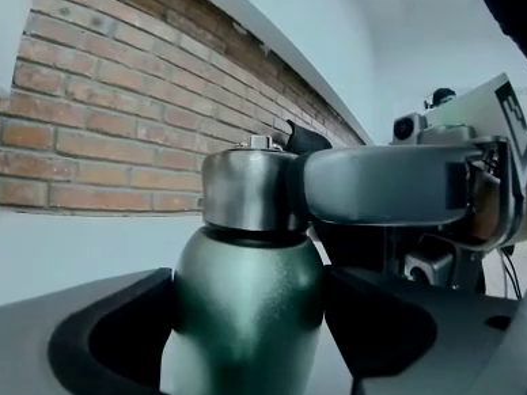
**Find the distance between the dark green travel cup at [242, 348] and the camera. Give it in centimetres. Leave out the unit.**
6.9

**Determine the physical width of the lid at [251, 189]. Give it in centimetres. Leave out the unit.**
3.6

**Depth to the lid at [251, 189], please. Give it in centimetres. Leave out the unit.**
8.0

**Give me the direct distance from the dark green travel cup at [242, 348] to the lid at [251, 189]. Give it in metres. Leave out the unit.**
0.067

